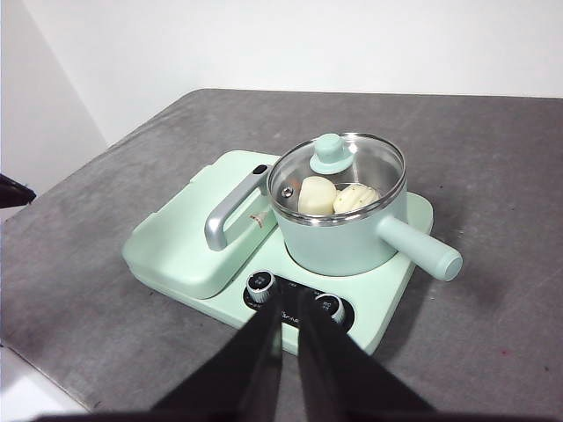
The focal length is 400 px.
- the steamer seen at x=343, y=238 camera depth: 0.405 m
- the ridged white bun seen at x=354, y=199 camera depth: 0.426 m
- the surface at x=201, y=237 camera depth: 0.501 m
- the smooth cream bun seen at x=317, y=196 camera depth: 0.446 m
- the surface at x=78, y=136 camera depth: 1.578 m
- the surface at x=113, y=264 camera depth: 0.645 m
